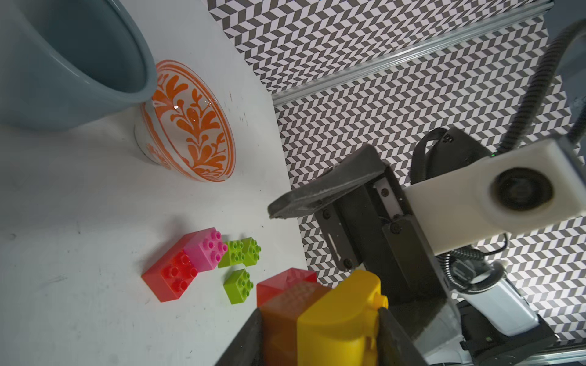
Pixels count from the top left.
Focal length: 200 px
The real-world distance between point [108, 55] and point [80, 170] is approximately 8 centimetres.
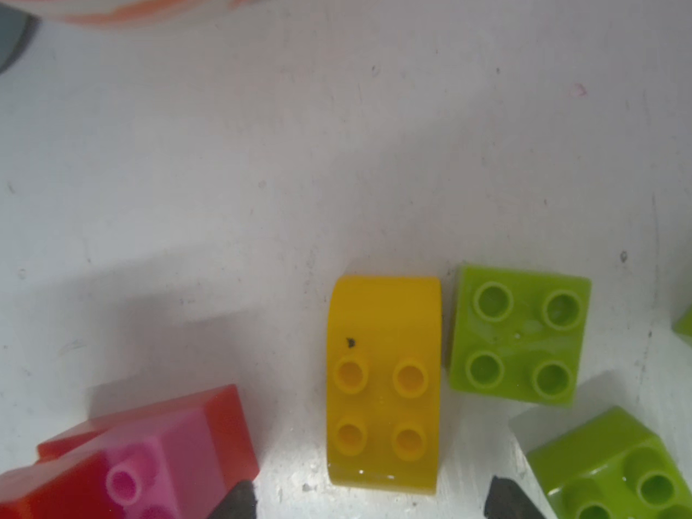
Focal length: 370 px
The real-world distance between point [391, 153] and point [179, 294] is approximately 8 centimetres.
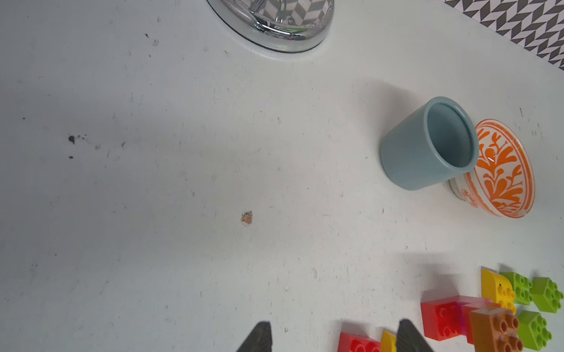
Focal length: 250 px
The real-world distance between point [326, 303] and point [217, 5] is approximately 29 centimetres.
